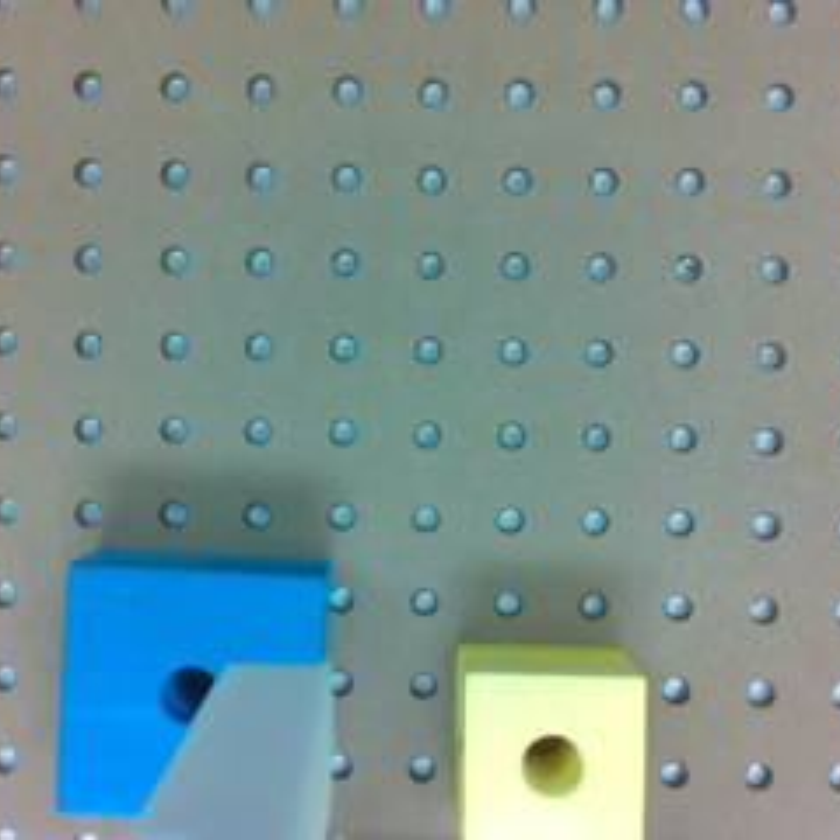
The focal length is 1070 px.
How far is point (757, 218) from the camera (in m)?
0.31
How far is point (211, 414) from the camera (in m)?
0.32
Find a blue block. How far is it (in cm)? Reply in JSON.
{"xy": [148, 614], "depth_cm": 28.8}
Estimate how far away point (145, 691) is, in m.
0.29
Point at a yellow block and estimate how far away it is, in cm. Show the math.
Pixel: (551, 719)
Edges: (460, 742), (645, 742)
Size in pixels = 645 - 460 = 185 px
Physical size ~ 4.9 cm
Distance from the camera = focal length * physical size / size in pixels = 1070 * 4.9 / 185 = 28.3 cm
